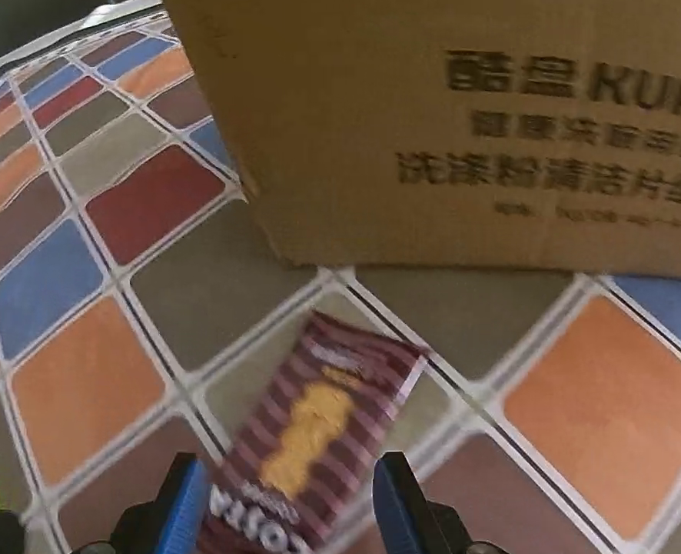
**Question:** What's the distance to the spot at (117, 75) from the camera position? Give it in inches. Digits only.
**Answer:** 14.3

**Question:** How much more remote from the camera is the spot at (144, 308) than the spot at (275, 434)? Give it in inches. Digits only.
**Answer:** 1.7

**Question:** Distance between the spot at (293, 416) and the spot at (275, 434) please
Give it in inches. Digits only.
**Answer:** 0.3

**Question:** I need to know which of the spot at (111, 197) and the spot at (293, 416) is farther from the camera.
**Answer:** spot at (111, 197)

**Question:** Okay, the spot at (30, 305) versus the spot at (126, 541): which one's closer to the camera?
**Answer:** spot at (126, 541)

